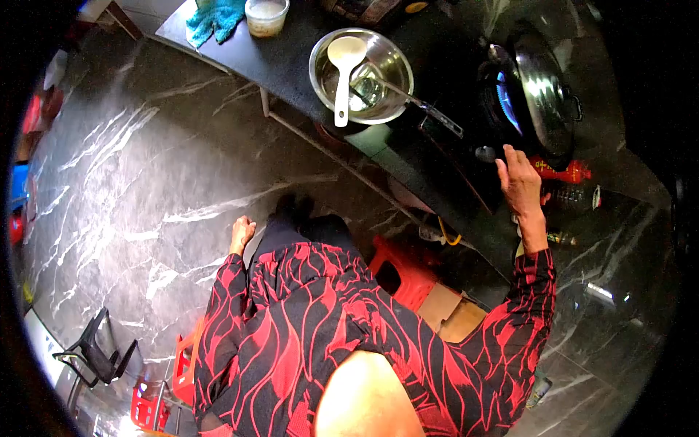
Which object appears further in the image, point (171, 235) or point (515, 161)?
point (171, 235)

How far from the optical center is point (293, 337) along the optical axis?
21.3cm

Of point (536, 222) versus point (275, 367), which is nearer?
point (275, 367)

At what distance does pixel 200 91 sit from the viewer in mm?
891

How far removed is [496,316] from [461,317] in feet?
2.628

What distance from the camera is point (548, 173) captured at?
0.624 meters

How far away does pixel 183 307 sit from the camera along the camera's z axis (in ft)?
3.709

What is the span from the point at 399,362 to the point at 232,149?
1.217m

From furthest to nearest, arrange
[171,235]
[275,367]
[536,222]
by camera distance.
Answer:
1. [171,235]
2. [536,222]
3. [275,367]

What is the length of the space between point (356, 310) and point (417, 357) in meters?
0.094

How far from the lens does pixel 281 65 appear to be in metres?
0.371

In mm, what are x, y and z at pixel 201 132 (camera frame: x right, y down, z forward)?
(-808, -477, 965)

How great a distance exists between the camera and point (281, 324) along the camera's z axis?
23.2 centimetres

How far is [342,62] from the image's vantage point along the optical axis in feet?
1.179

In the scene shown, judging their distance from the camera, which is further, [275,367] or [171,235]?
[171,235]

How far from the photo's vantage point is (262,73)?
0.363 metres

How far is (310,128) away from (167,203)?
928mm

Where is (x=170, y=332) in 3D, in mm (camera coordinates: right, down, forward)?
(-1417, 895, 1175)

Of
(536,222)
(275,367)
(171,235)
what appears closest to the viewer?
(275,367)

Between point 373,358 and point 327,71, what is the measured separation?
499 millimetres

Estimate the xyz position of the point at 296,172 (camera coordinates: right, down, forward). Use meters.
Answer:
(-0.279, -0.252, 1.163)

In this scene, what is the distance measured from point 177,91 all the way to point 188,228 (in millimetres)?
819

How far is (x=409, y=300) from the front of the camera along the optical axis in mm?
1006
